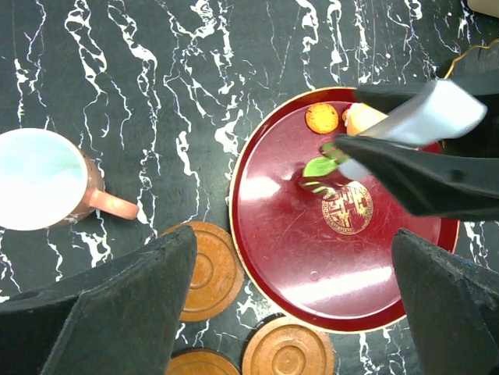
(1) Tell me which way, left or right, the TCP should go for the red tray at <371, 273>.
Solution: right
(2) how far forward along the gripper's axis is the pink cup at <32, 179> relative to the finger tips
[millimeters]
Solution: 125 millimeters
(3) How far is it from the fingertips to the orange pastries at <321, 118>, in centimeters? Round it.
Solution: 31 centimeters
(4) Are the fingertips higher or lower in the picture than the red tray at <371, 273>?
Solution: higher
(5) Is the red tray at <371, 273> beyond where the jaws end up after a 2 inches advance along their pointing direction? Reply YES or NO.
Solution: YES
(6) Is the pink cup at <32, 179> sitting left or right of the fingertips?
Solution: left
